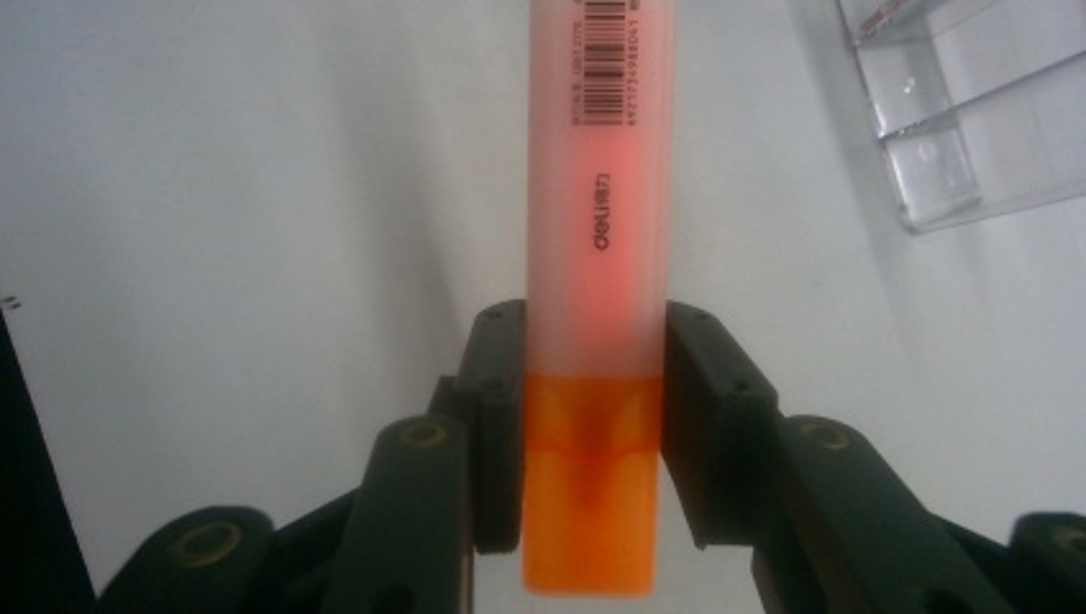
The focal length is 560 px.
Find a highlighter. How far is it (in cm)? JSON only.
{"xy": [600, 42], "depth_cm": 7.6}
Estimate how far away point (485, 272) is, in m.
0.16
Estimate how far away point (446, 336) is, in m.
0.15
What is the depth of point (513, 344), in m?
0.08
